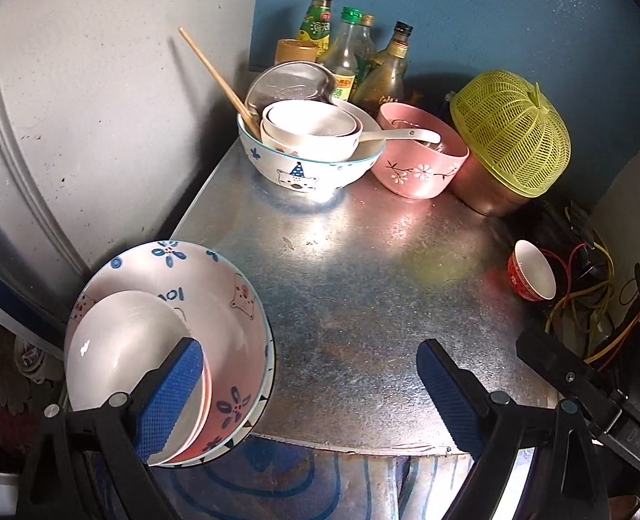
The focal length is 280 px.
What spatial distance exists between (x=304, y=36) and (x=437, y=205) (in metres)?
0.369

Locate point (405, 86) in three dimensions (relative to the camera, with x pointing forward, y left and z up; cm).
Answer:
(46.2, -17.5, 35.3)

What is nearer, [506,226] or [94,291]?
[94,291]

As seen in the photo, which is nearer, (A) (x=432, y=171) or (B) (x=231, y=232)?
(B) (x=231, y=232)

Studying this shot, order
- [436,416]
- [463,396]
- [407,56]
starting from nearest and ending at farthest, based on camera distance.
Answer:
[463,396] → [436,416] → [407,56]

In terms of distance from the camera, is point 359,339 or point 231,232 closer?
point 359,339

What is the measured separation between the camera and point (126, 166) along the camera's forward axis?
0.233 meters

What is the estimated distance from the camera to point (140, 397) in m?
0.066

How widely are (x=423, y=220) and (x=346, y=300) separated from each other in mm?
195

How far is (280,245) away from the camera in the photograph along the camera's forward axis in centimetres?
31.8

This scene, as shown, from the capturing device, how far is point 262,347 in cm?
18.3

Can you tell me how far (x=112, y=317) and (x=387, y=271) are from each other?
0.289 metres

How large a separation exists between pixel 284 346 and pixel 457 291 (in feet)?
0.776

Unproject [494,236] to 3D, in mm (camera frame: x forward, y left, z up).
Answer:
(428, -315, 44)

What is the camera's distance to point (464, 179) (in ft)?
1.367

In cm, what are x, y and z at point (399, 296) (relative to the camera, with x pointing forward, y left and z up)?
(31.2, -9.3, -4.3)

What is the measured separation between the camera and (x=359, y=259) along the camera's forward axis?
33.1 centimetres

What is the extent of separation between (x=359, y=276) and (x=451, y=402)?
24.1 cm

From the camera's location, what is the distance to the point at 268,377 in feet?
0.587

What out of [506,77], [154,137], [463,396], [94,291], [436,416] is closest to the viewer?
[463,396]

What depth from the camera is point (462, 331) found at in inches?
11.94

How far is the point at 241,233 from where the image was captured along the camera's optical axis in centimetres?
31.5

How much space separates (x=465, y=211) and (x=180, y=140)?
1.571 feet
